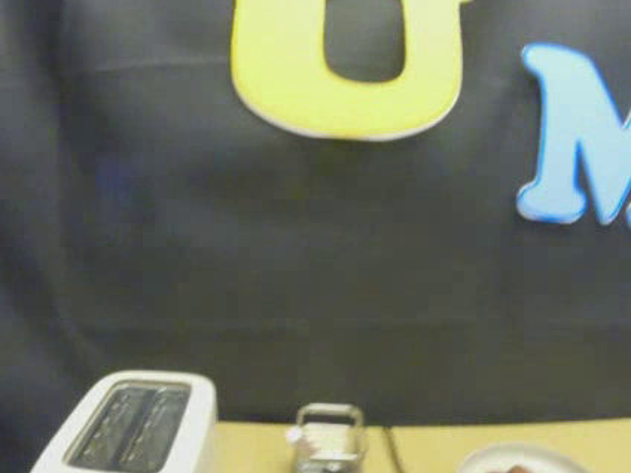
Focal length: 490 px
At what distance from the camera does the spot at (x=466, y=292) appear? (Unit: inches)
about 26.5 inches
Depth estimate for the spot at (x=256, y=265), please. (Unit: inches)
about 25.5 inches
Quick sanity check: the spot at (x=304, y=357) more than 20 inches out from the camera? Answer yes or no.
yes
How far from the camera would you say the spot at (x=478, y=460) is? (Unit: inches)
about 21.7 inches
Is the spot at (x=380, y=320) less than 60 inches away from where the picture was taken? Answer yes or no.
yes
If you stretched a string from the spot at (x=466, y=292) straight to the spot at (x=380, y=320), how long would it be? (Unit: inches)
about 5.4 inches
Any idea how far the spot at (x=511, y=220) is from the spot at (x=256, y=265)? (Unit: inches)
about 14.8 inches
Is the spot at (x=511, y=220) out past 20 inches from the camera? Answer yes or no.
yes
